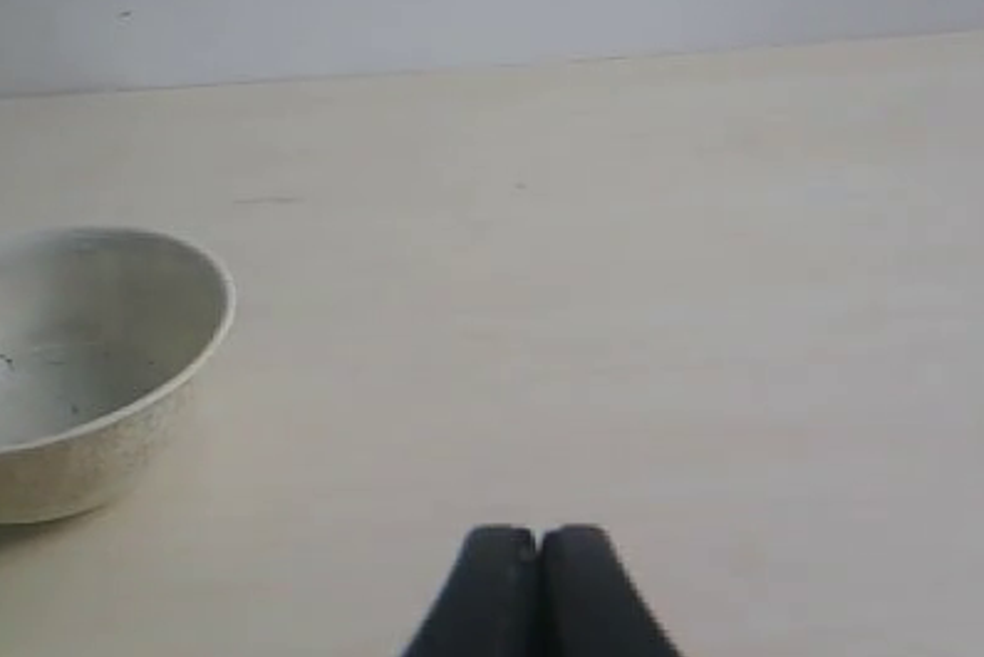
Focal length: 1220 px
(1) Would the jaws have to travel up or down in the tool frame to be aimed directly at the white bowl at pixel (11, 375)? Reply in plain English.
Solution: To aim directly at the white bowl at pixel (11, 375), the end effector must shift, in its own frame, down.
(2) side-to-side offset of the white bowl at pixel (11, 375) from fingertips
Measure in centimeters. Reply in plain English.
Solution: Laterally, the white bowl at pixel (11, 375) lies away from the gripper tips by 17.9 cm to the left.
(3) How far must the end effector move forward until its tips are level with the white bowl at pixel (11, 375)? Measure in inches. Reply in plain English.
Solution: The fingertips would draw even with the white bowl at pixel (11, 375) after a forward move of 11.5 in.
